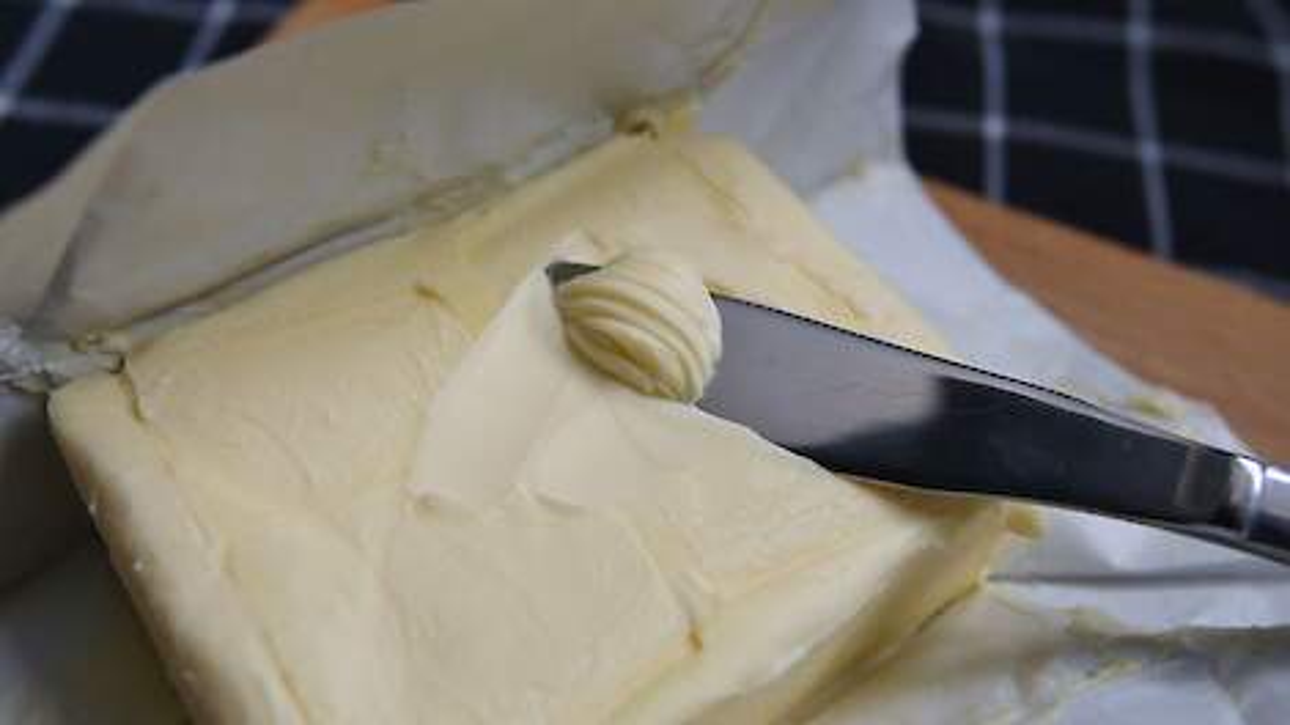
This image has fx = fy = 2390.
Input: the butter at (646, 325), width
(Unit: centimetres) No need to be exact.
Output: about 2 centimetres
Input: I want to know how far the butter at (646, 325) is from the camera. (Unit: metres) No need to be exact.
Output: about 0.33 metres
